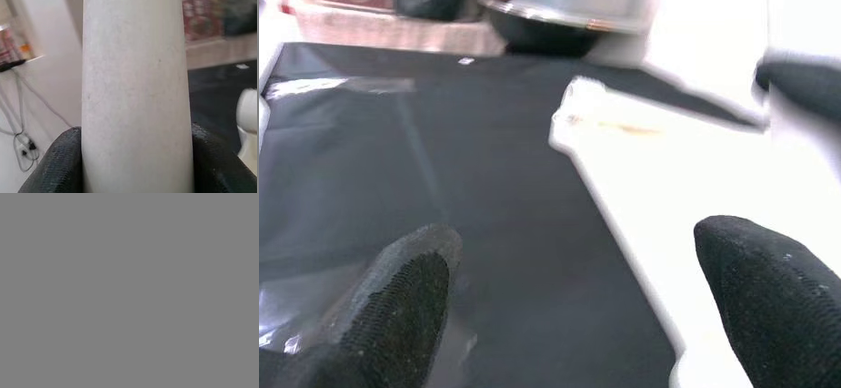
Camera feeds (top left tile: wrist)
Question: How far from the leg at (135, 112) is the spot at (160, 57) in inches?
Answer: Around 0.7 inches, point to point.

Question: How far would I have to move to get from the spot at (226, 36) to the spot at (204, 131) in a straight line in inches?
Answer: It's about 41.0 inches.

Question: From this vantage point, how far off is the leg at (135, 112) in inches?
Answer: The leg at (135, 112) sits about 2.6 inches away.

Question: How far apart are the spot at (240, 46) and the spot at (134, 136) in real space, point to point in inches?
Answer: That's roughly 39.9 inches.

Question: Find the depth of the spot at (134, 136). Measure in inches.
Answer: I'd estimate 2.6 inches.

Question: Which is the far one, the spot at (157, 106) or the spot at (240, 46)?
Answer: That would be the spot at (240, 46).

Question: How much extra depth does the spot at (226, 36) have over the spot at (148, 144) in inches?
Answer: The gap is 37.6 inches.

